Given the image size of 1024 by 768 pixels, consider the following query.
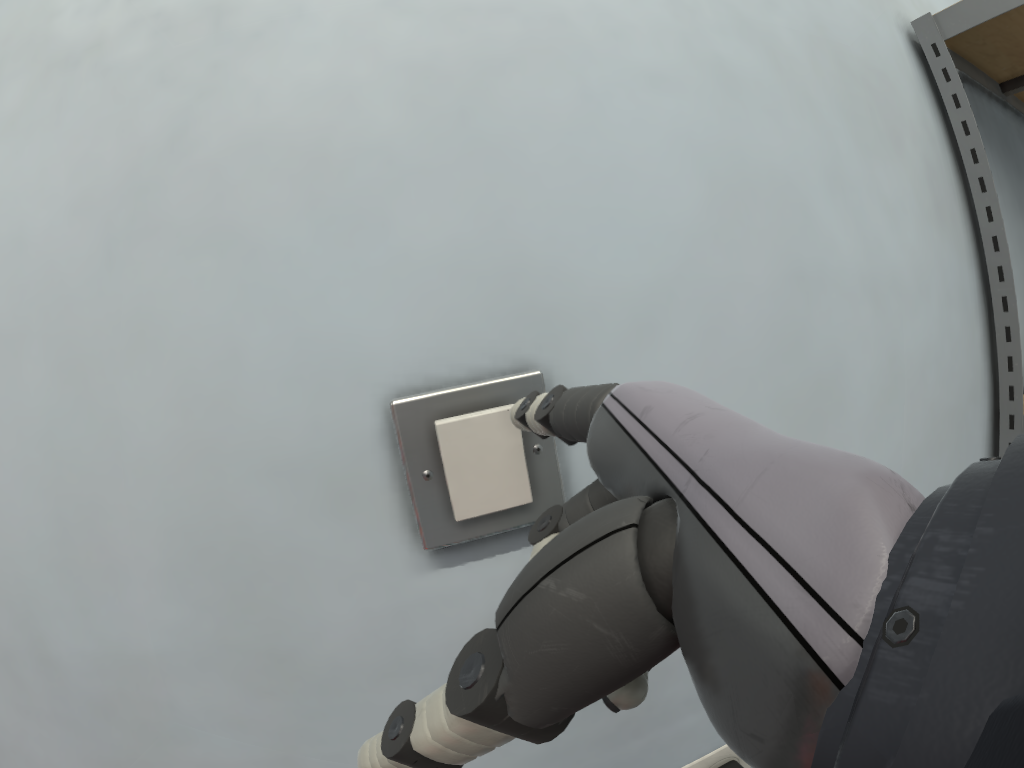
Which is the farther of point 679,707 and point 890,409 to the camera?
point 890,409

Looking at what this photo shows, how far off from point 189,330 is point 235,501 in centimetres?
9.8

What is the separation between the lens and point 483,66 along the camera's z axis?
272 mm

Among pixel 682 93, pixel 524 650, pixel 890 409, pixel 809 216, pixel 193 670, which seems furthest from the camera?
pixel 890 409

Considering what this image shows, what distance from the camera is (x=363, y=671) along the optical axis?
0.263m

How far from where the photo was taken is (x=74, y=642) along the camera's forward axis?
0.692 ft

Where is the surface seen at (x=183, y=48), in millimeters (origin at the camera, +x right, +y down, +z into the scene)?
(-212, -216, 221)

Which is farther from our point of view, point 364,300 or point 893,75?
point 893,75

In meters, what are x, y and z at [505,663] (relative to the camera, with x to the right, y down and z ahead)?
(-0.001, 0.050, 0.080)

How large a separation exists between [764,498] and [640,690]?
90mm

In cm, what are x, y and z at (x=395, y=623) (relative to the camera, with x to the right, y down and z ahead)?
(-6.9, 14.2, 26.8)

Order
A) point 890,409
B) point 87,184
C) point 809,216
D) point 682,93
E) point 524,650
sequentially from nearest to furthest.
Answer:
point 524,650, point 87,184, point 682,93, point 809,216, point 890,409

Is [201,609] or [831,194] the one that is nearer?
[201,609]

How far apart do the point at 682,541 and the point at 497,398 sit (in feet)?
0.677

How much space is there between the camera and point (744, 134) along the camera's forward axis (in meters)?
0.323

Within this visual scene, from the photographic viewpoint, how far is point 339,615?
0.851 ft

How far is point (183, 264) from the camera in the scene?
9.16 inches

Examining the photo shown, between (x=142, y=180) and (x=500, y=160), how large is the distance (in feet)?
0.719

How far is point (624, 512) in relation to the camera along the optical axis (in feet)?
0.256

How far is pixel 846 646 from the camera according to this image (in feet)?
0.123

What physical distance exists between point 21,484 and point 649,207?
1.472 feet

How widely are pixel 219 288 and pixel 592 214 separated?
0.730ft

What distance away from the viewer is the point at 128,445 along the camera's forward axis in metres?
0.226
